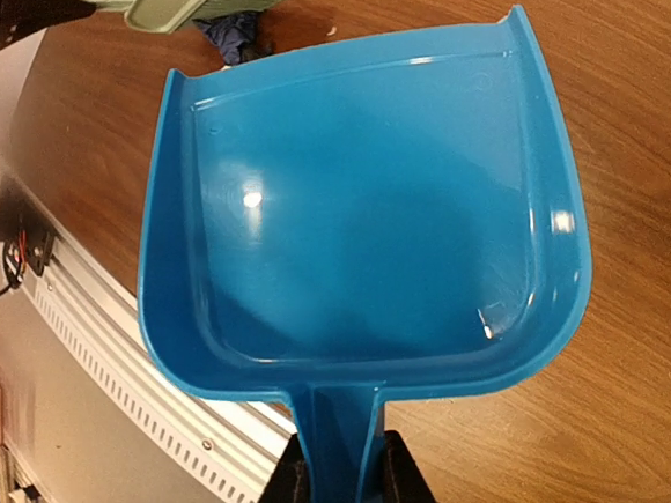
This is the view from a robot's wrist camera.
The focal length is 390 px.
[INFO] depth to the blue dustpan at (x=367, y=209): 0.107 m
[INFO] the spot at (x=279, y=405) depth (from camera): 0.289 m
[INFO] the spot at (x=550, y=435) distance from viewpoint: 0.221 m
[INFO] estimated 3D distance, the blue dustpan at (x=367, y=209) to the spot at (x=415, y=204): 0.013 m
